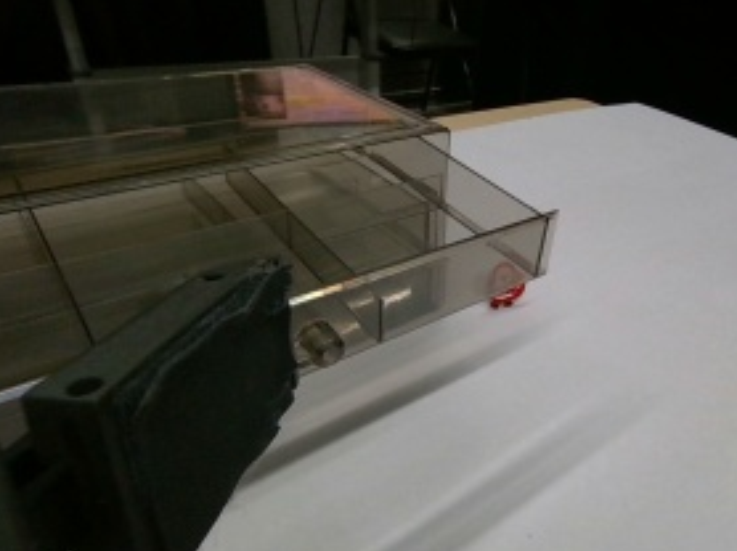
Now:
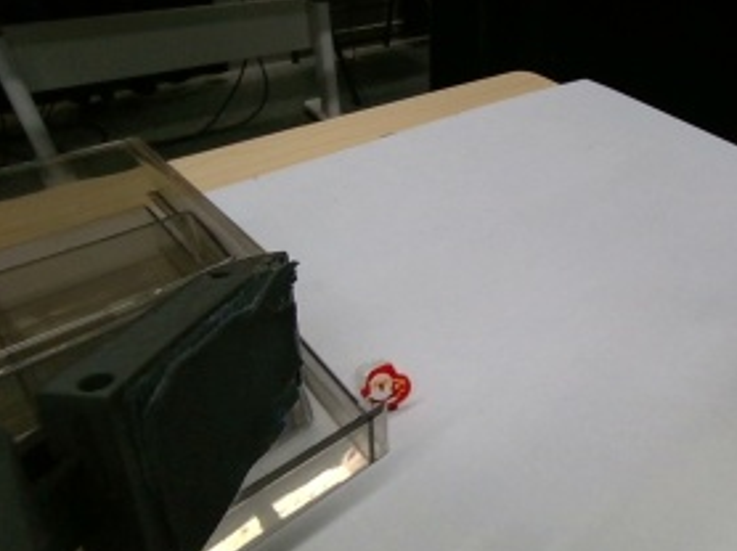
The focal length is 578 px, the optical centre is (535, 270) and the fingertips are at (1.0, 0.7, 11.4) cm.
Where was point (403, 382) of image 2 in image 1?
[517, 285]
